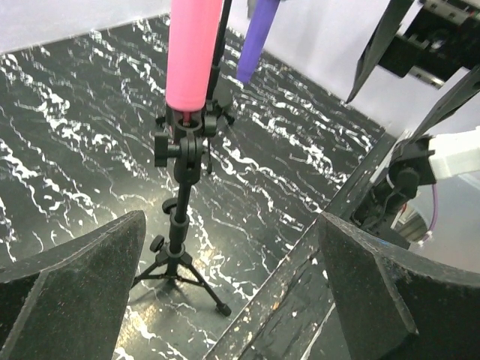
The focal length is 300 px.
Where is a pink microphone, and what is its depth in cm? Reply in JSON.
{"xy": [193, 18], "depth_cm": 18.8}
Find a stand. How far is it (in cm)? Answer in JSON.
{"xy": [172, 255], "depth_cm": 33.7}
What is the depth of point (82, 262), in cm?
8.8
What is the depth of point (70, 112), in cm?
55.6
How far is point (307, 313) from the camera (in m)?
0.432
